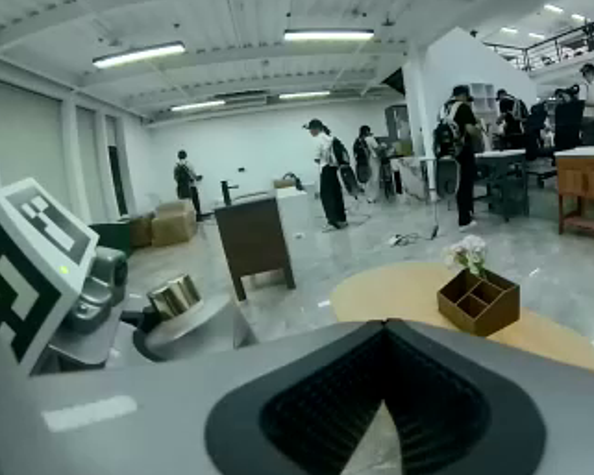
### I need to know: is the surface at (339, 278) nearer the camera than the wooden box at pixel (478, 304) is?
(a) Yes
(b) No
(b)

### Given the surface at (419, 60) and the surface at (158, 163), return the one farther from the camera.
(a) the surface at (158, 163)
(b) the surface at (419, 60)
(a)

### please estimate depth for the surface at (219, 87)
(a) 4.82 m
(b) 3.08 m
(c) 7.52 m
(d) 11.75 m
(a)

